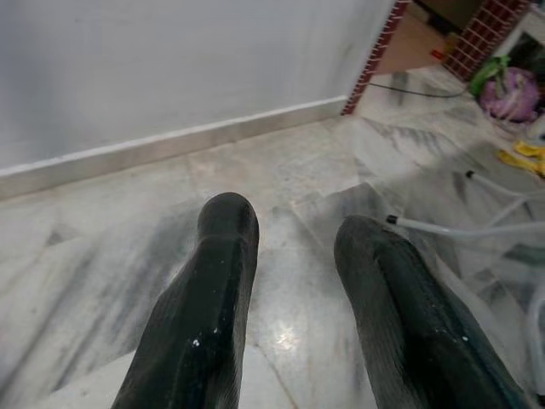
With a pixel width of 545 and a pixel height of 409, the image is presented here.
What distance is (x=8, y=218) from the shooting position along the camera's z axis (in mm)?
850

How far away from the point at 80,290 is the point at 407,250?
884 millimetres

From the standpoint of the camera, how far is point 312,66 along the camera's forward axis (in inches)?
43.20

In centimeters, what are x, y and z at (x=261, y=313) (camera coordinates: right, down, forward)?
(-3.4, 26.9, 84.7)

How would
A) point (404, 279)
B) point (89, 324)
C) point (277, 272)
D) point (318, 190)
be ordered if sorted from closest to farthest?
point (404, 279) → point (89, 324) → point (277, 272) → point (318, 190)

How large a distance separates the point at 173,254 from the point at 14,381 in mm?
389

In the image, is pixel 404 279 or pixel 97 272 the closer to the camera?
pixel 404 279

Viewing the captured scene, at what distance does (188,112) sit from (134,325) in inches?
22.56

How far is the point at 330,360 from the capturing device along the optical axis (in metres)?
0.826

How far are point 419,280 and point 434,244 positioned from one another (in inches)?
45.07

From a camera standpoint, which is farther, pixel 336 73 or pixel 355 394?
pixel 336 73

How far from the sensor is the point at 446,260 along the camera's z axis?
3.513 ft

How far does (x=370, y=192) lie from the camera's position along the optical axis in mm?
1173

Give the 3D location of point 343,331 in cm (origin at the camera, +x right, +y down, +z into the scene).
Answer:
(17.1, 32.0, 87.3)

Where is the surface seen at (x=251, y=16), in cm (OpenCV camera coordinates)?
(-5.9, -46.1, 84.8)

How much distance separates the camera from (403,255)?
0.072 metres

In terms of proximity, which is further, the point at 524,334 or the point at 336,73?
the point at 336,73

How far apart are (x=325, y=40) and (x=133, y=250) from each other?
2.667ft

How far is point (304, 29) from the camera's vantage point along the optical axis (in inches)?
37.94

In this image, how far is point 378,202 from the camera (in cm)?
115.3

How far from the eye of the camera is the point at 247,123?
1.125m

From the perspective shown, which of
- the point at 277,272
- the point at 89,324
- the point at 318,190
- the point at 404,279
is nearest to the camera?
the point at 404,279

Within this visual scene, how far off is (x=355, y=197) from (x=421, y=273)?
3.602 ft
